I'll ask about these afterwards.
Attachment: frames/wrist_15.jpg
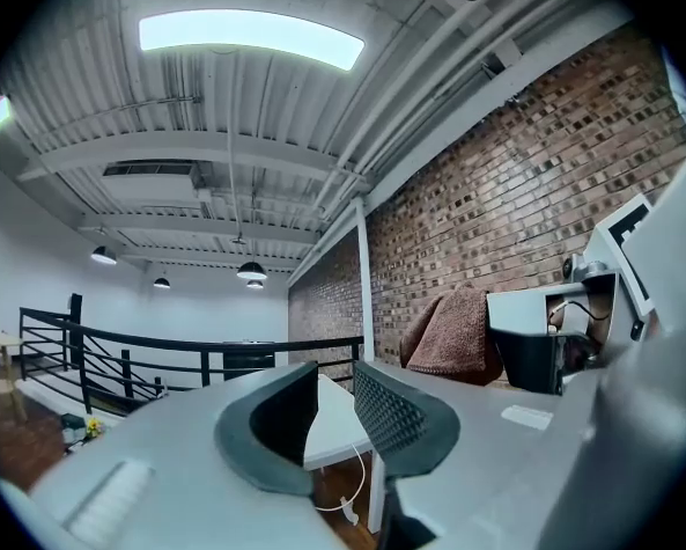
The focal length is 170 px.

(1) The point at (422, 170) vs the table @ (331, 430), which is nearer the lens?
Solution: table @ (331, 430)
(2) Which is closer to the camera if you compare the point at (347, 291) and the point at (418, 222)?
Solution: point at (418, 222)
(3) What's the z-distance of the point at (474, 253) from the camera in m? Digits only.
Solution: 0.95
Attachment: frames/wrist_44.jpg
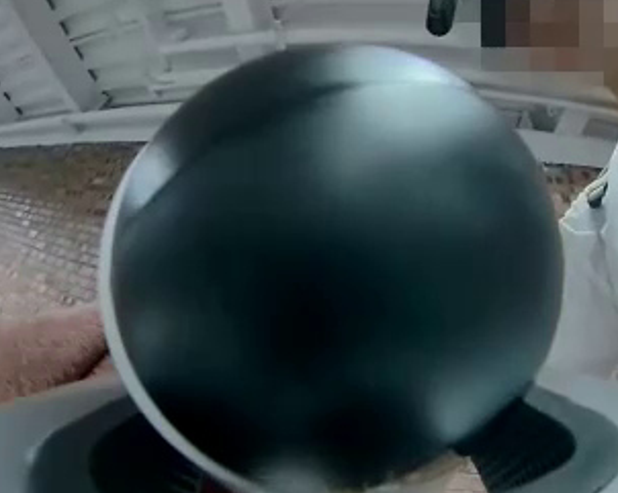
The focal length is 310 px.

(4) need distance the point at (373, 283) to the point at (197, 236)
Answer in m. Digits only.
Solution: 0.04
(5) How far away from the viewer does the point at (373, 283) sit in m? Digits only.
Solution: 0.07
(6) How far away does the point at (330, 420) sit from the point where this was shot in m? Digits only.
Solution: 0.08
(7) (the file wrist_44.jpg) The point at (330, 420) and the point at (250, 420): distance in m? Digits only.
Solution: 0.02
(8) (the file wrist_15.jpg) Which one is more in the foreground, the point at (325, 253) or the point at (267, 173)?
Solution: point at (267, 173)
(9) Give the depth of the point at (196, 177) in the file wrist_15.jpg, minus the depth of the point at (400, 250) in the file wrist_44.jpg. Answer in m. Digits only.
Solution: 1.47
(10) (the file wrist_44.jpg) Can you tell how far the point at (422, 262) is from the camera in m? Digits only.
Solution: 0.07
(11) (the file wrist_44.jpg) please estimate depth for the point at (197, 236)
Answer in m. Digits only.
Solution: 0.07
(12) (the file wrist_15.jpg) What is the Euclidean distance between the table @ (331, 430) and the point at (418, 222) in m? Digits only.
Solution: 1.48
